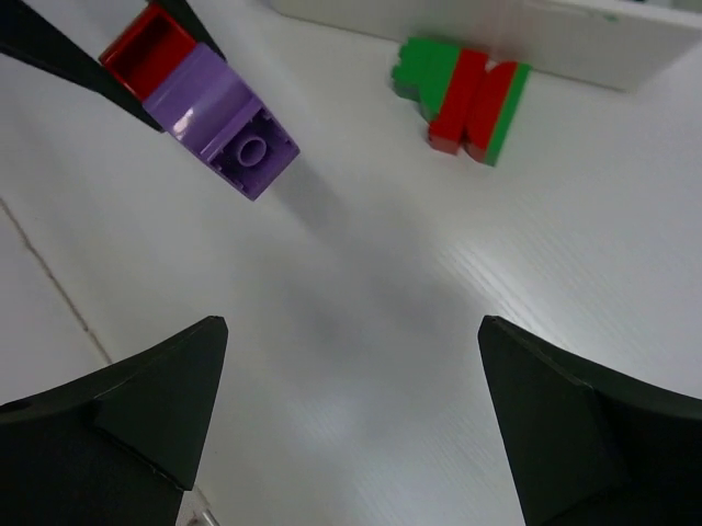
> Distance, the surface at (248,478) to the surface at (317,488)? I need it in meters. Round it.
~0.06 m
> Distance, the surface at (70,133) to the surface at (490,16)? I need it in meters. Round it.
~0.37 m
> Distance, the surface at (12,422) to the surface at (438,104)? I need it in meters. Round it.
~0.29 m
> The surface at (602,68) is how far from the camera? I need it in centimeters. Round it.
~28 cm
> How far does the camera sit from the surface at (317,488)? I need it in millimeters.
~326 mm
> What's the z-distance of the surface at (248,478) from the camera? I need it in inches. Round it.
~13 in
